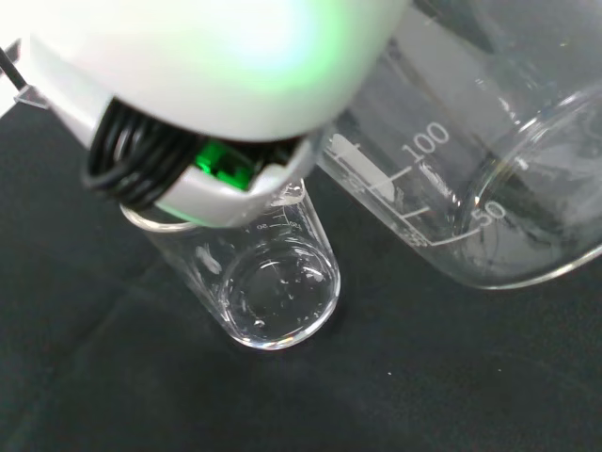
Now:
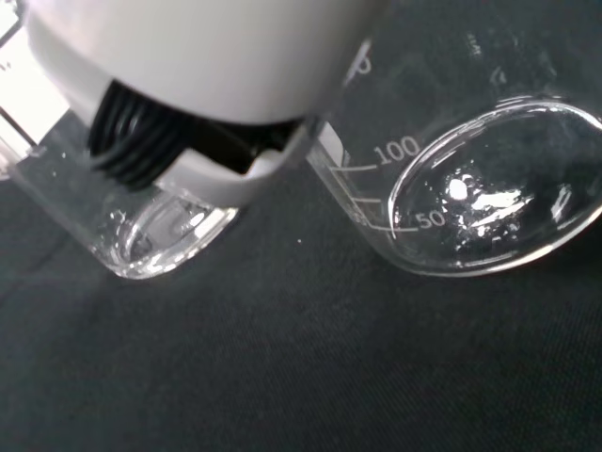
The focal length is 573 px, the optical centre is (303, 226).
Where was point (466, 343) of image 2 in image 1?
out of view
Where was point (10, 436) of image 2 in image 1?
out of view
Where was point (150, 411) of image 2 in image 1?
out of view
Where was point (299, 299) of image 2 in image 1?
[396, 433]
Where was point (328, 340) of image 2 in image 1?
out of view
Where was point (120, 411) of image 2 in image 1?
out of view
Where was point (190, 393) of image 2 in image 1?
out of view
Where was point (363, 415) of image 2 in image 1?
out of view
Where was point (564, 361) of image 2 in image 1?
out of view
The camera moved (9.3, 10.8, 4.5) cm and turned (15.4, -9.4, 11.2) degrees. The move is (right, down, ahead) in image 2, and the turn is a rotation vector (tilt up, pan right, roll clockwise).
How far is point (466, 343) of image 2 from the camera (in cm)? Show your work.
In image 1: out of view, so can't triangulate
Depth ≈ 11.0 cm
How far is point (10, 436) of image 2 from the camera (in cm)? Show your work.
In image 1: out of view, so can't triangulate
Depth ≈ 17.1 cm
